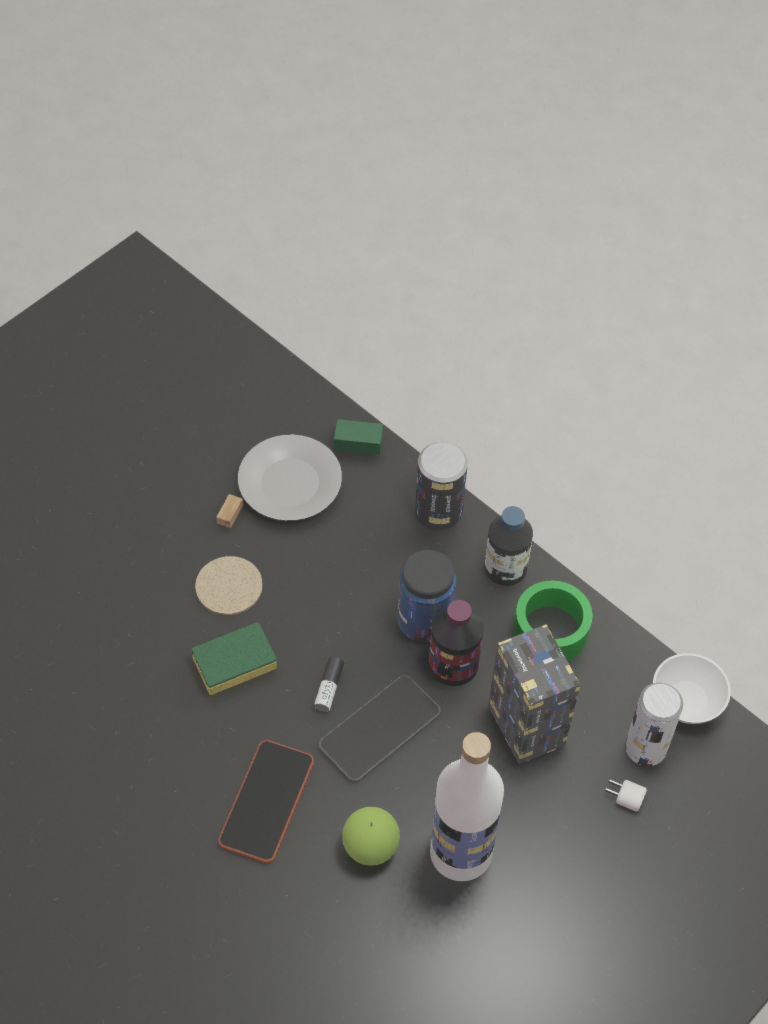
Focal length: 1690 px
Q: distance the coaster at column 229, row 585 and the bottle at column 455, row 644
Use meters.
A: 0.34 m
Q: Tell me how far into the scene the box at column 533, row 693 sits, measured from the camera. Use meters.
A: 2.00 m
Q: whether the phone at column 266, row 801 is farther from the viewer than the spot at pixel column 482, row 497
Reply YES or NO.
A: NO
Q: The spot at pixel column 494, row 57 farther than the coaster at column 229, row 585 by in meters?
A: 1.70 m
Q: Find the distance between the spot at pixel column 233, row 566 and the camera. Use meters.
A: 2.28 m
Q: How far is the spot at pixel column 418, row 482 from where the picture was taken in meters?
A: 2.26 m
